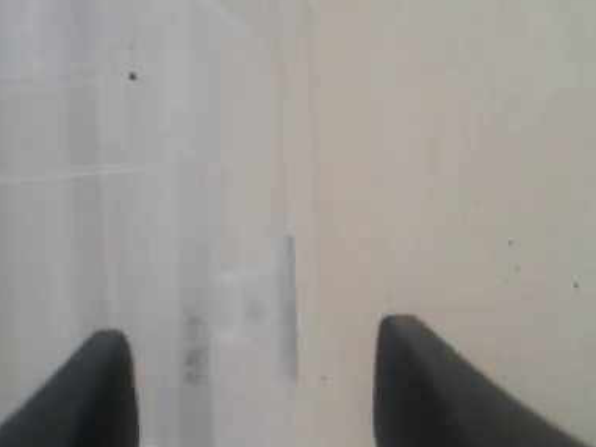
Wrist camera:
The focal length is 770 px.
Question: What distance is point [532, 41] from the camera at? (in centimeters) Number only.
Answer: 28.9

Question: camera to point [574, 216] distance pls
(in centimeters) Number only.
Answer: 28.0

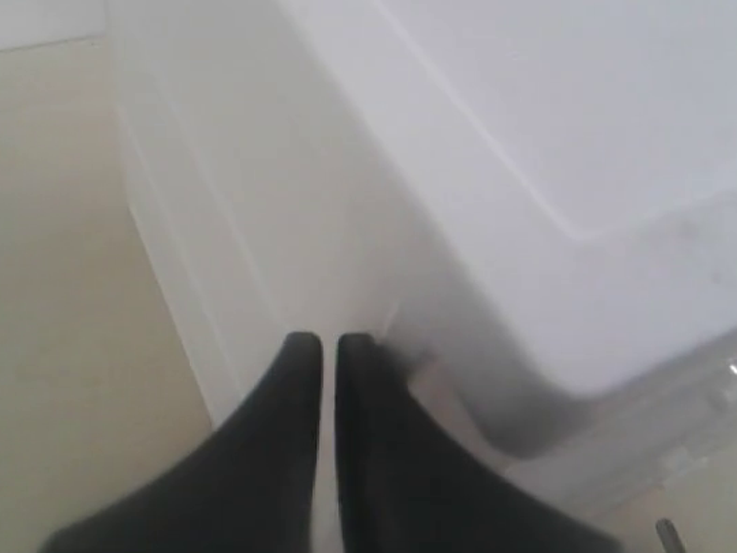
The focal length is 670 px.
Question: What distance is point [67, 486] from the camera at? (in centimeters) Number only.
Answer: 29.9

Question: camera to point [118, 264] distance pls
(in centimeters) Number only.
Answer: 37.0

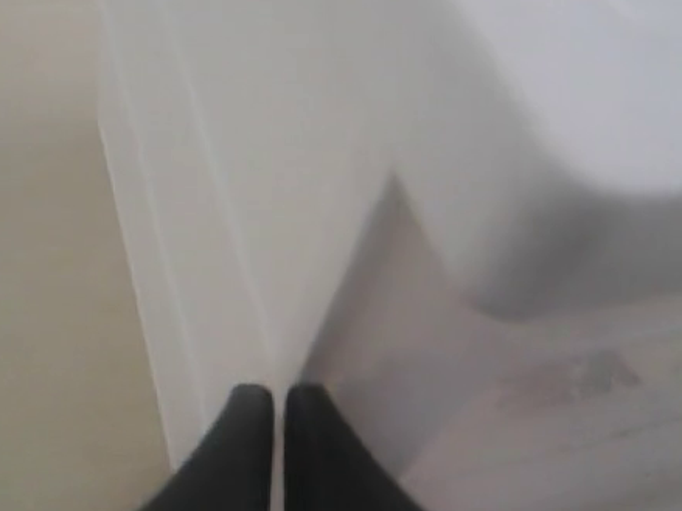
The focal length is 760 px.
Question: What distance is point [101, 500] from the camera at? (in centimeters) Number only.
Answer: 27.1

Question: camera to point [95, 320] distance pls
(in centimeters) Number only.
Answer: 31.6

